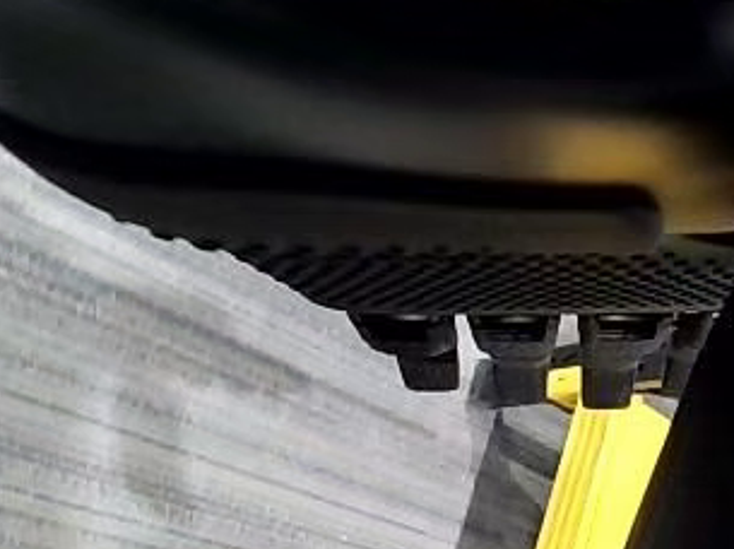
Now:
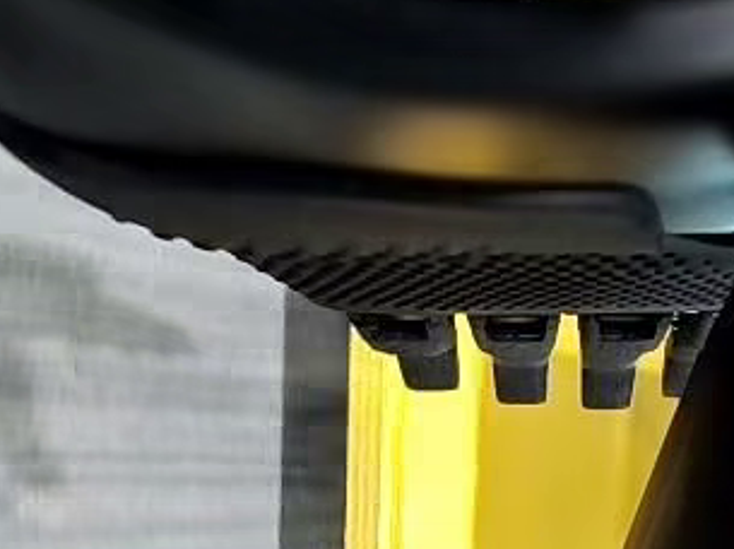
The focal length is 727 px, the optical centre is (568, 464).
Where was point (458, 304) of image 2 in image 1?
on the gripper
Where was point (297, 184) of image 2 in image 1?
on the gripper
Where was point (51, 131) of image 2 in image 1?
on the gripper
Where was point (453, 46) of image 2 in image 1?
on the gripper
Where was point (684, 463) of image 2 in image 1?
on the gripper
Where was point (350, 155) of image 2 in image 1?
on the gripper
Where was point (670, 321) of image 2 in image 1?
on the gripper
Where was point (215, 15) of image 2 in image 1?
on the gripper
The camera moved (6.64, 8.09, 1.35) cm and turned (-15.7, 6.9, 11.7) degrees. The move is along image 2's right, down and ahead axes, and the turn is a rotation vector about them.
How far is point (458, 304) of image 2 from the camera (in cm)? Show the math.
In image 1: it moves with the camera, so can't triangulate
Depth ≈ 9.8 cm
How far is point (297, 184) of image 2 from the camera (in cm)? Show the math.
In image 1: it moves with the camera, so can't triangulate
Depth ≈ 5.8 cm
